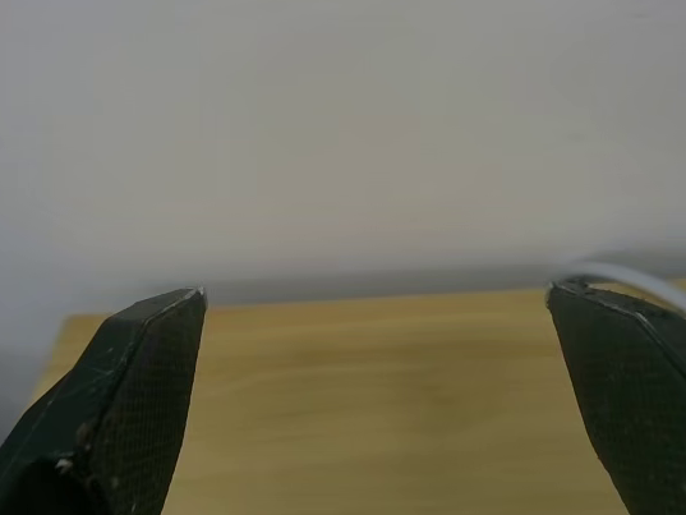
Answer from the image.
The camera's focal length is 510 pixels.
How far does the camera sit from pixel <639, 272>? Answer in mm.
Roughly 237 millimeters.
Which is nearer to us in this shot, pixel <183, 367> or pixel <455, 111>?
Pixel <183, 367>.
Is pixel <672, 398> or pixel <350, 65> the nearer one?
Pixel <672, 398>.
